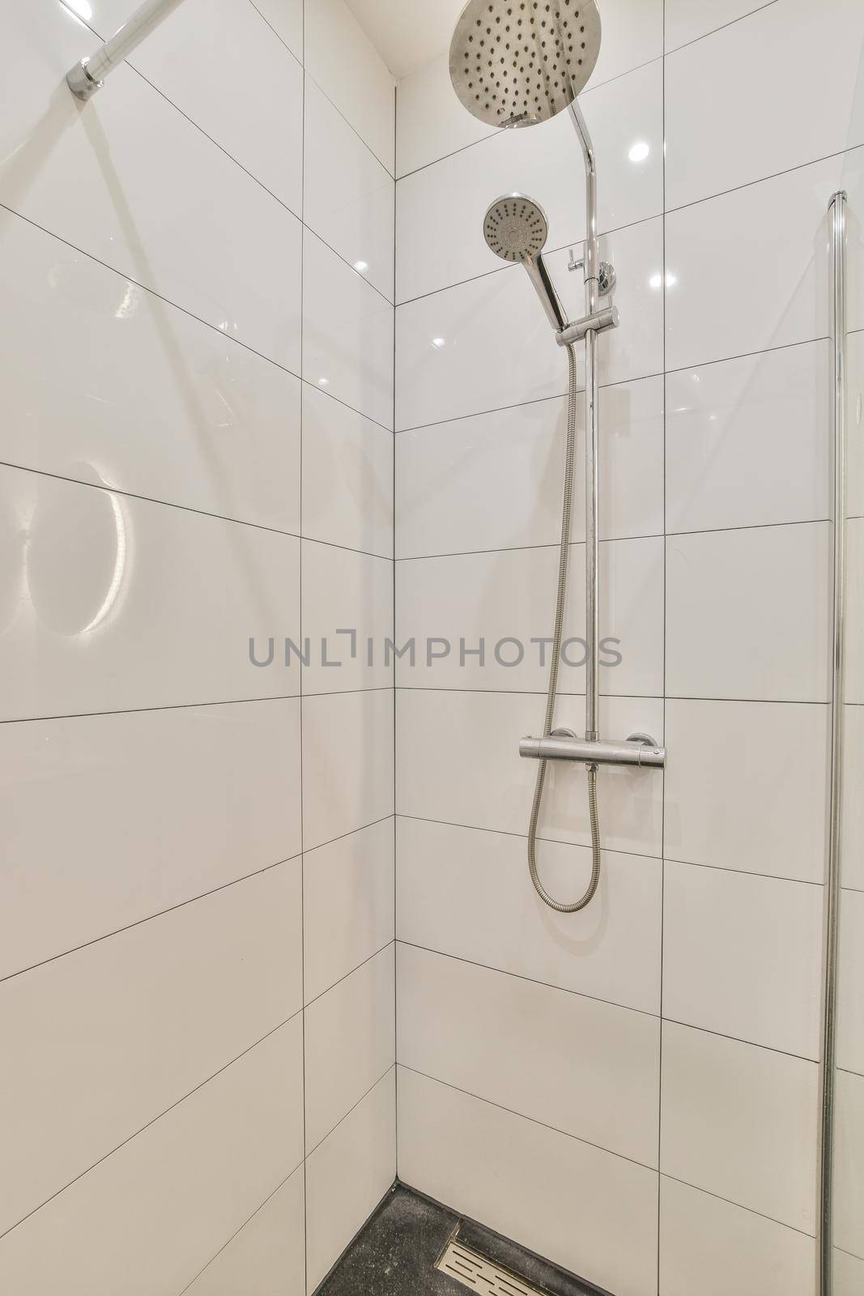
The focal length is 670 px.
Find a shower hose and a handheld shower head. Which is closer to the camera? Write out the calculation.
Shower hose: at (556, 673), depth ≈ 121.4 cm
Handheld shower head: at (524, 245), depth ≈ 102.3 cm
Comparison: 102.3 < 121.4
Closer: handheld shower head
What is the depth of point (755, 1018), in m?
1.08
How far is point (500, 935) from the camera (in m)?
1.31
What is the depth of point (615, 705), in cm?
119.5
